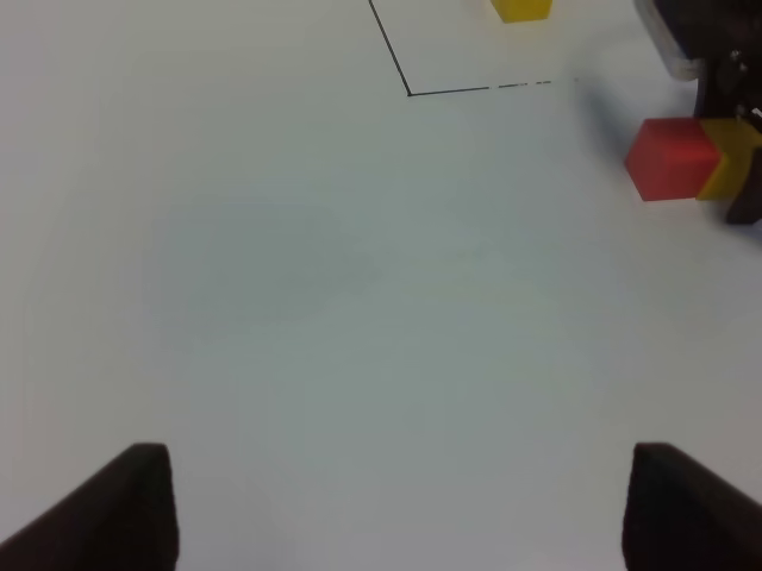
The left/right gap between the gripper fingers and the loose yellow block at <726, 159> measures 21 centimetres right.
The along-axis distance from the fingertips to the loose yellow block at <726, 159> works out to 34 centimetres.
